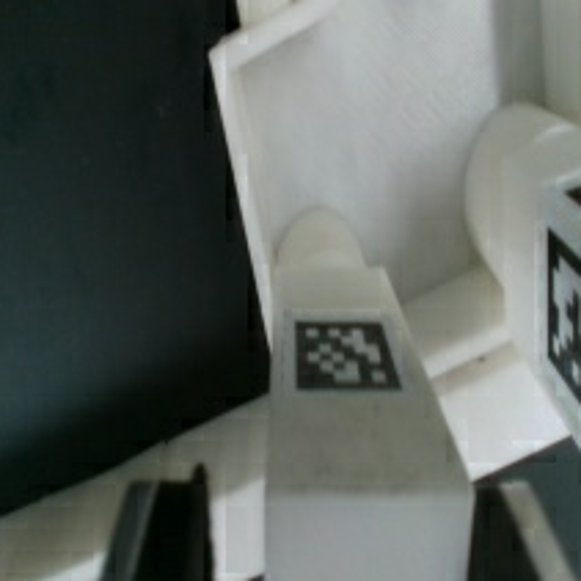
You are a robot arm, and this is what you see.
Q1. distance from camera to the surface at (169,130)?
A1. That's 14.1 cm.

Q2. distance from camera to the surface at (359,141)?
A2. That's 14.2 cm.

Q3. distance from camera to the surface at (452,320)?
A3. That's 13.8 cm.

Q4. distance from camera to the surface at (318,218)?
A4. That's 14.2 cm.

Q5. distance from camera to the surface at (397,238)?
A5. That's 15.0 cm.

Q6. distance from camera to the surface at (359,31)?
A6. That's 13.5 cm.

